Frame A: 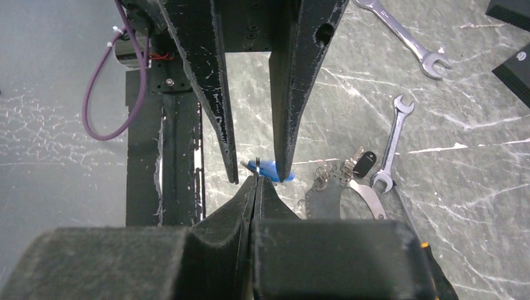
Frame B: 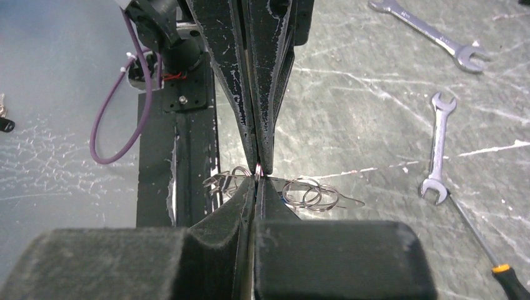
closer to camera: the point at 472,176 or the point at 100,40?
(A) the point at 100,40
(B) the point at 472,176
(B)
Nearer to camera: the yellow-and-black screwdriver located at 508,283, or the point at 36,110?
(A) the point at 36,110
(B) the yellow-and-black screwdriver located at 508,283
(B)
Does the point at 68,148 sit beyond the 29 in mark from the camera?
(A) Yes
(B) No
(B)
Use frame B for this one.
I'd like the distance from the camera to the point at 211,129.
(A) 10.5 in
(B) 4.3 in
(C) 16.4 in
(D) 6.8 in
(C)
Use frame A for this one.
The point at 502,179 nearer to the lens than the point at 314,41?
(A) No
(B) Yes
(A)
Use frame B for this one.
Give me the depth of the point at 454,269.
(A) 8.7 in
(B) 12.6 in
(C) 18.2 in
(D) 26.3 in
(B)
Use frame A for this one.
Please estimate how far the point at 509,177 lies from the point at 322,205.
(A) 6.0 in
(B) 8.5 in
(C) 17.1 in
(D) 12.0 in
(D)
